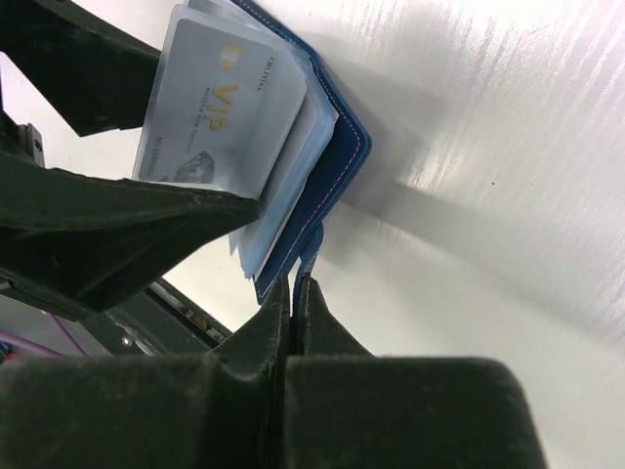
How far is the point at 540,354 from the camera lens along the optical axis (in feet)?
0.55

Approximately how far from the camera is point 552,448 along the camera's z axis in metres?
0.18

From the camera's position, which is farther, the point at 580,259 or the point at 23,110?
the point at 23,110

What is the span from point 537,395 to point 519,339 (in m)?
0.03

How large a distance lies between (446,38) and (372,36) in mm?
33

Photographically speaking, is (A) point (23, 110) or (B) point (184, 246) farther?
(A) point (23, 110)

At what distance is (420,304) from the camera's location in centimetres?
19.4

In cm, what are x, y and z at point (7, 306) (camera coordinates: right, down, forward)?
(-49.9, 11.3, 61.3)

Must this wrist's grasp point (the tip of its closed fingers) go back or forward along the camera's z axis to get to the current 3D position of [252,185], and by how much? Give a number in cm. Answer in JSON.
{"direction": "forward", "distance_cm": 3.0}

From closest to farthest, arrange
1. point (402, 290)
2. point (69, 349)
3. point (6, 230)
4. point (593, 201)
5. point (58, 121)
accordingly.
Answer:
1. point (6, 230)
2. point (593, 201)
3. point (402, 290)
4. point (58, 121)
5. point (69, 349)

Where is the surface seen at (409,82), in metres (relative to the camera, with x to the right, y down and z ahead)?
(0.041, -0.066, 0.164)

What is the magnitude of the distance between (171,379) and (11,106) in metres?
0.49

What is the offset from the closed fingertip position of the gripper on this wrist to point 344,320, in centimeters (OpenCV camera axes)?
(2.3, 3.0, 7.6)

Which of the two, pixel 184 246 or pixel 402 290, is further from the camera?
pixel 402 290

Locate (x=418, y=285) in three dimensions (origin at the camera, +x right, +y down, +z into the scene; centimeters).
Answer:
(5.2, 2.5, 19.1)

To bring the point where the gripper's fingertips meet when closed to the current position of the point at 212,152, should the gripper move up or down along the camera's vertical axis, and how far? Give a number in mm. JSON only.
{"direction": "up", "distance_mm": 59}

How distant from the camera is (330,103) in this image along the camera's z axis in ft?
0.52

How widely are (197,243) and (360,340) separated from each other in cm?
11.2

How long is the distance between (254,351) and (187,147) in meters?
0.12

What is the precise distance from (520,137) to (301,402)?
150 mm

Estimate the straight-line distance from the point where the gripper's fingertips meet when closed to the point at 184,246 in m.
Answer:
0.05

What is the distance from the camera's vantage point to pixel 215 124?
0.563 ft

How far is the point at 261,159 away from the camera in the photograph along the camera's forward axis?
173mm

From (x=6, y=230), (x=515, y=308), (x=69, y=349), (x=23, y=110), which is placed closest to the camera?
(x=6, y=230)

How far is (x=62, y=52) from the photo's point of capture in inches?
5.96

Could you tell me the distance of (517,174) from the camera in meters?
0.15

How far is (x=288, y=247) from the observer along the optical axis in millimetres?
170
